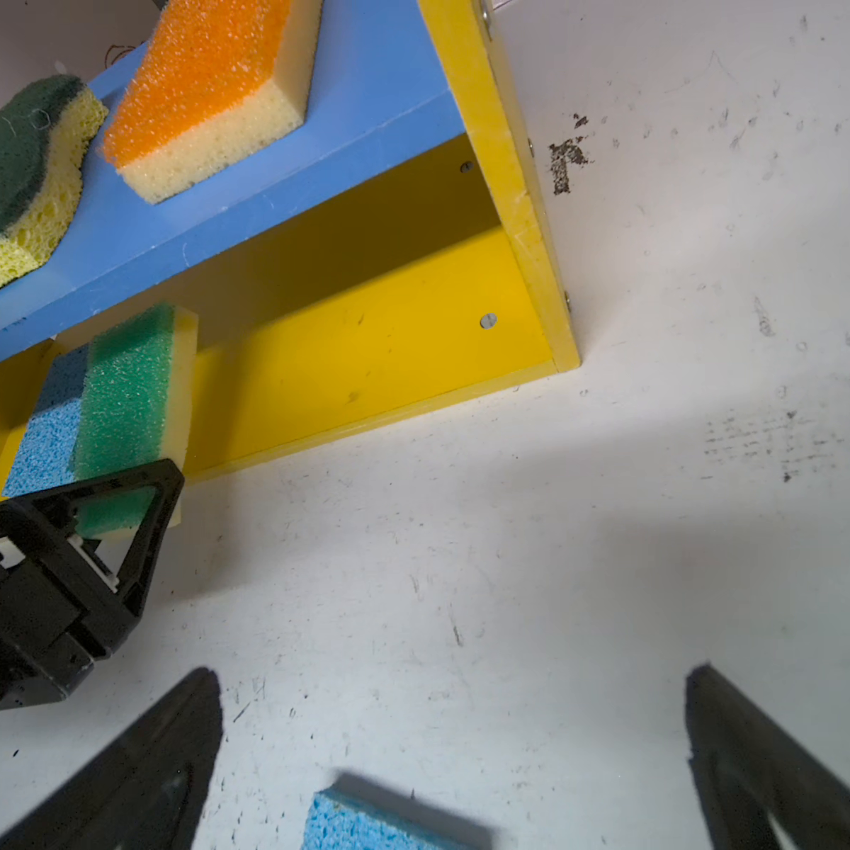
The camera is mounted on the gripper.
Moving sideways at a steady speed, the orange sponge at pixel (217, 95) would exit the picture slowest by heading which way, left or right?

right

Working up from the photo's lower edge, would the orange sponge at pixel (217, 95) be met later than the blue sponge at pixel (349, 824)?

yes

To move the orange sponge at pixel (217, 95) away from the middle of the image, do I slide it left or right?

left

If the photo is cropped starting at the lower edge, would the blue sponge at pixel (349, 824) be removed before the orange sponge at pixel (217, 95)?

yes

